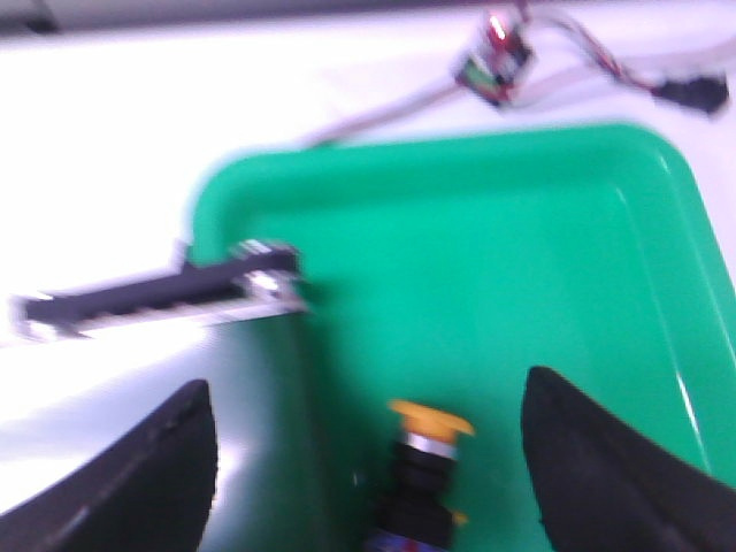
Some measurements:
point (612,36) depth (from camera): 34.7cm.
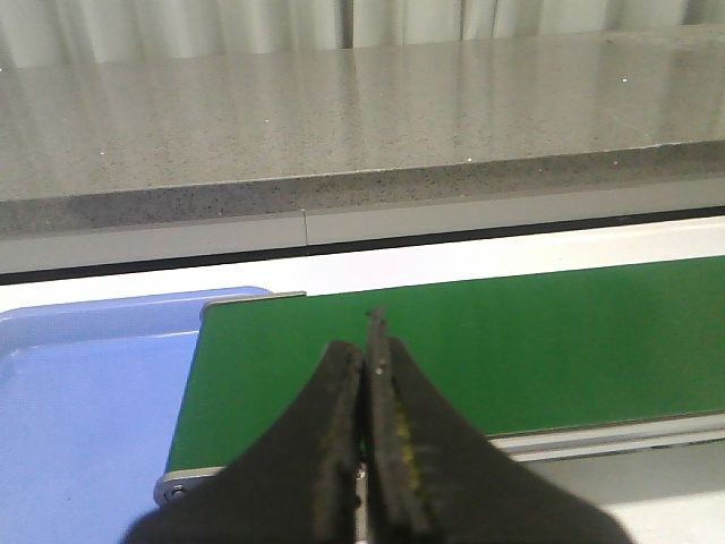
point (255,503) depth (from camera): 6.3cm.
